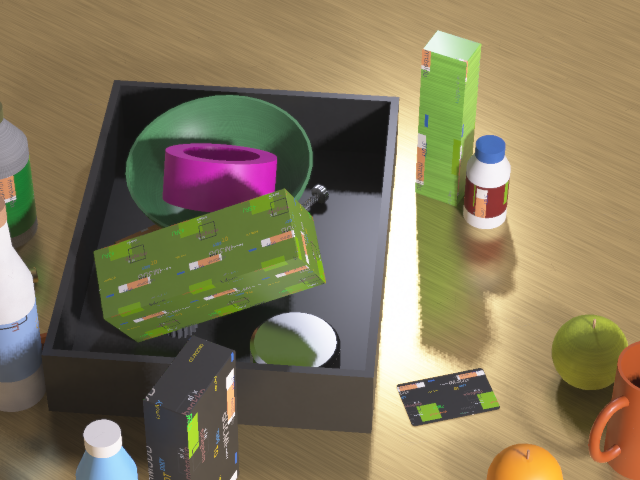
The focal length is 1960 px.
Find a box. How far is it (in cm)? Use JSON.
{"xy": [209, 266], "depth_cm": 178.9}
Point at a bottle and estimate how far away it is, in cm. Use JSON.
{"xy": [487, 184], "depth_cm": 195.8}
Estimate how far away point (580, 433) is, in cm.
179.7
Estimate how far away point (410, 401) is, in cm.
182.4
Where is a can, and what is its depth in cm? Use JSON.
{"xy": [296, 342], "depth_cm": 182.7}
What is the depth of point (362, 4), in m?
2.280
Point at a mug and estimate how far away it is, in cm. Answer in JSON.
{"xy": [621, 419], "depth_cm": 172.1}
